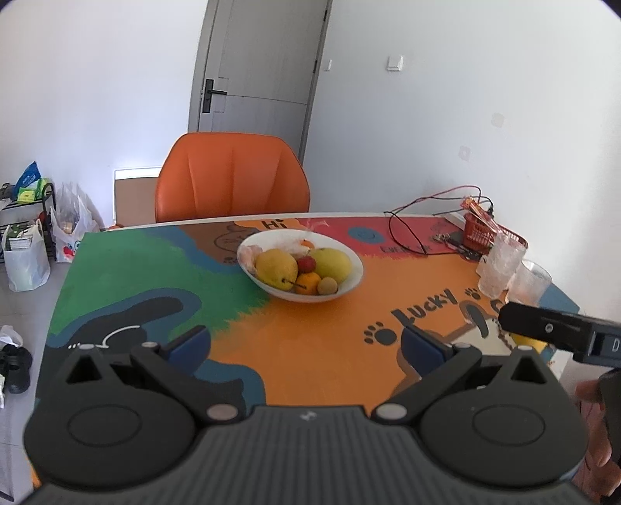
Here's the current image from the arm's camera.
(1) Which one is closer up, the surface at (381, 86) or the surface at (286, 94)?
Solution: The surface at (381, 86) is closer.
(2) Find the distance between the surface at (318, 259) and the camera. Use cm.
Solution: I'd estimate 43 cm.
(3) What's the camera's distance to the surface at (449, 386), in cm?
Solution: About 7 cm.
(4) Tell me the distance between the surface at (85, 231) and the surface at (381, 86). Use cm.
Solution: Best guess: 195 cm.
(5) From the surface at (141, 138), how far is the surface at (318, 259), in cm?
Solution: Close to 175 cm.
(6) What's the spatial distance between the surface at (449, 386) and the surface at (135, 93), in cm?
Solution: Straight line: 203 cm.
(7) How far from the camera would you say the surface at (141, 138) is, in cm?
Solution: Approximately 154 cm.
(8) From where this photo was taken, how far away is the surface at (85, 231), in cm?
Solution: Looks like 143 cm.
